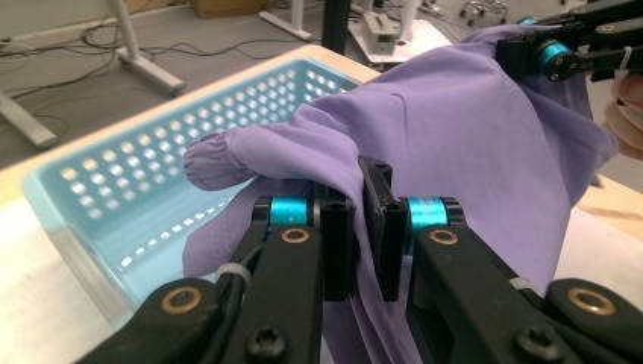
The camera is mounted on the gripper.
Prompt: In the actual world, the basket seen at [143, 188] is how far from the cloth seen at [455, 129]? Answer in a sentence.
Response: As the crow flies, the basket seen at [143, 188] to the cloth seen at [455, 129] is 27.5 cm.

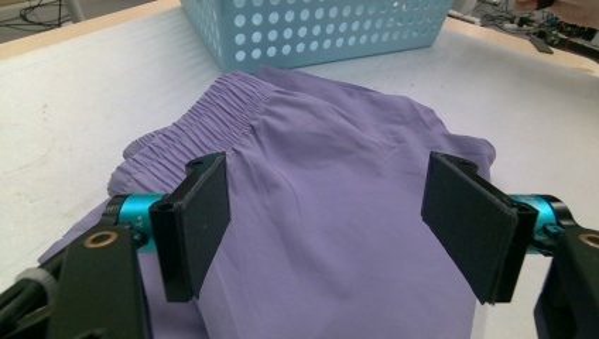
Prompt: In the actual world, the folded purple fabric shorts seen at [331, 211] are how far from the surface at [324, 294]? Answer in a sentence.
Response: As the crow flies, the folded purple fabric shorts seen at [331, 211] to the surface at [324, 294] is 5.0 cm.

